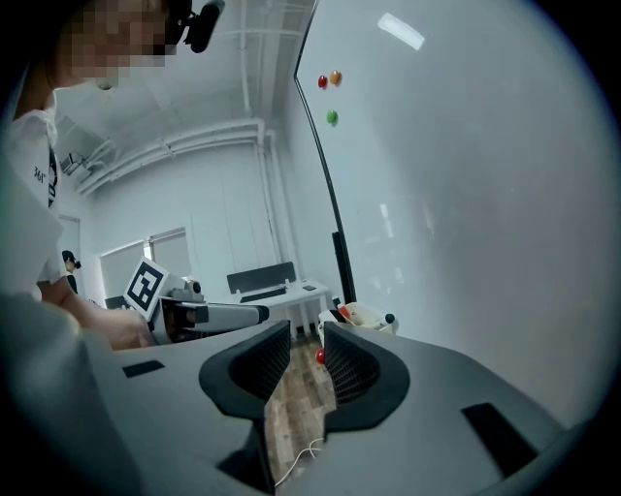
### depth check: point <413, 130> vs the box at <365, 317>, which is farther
box at <365, 317>

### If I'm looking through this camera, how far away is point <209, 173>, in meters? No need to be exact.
1.68

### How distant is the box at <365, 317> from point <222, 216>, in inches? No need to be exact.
78

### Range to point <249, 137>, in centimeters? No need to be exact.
169

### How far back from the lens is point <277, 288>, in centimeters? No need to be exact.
164

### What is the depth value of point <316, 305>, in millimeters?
1916

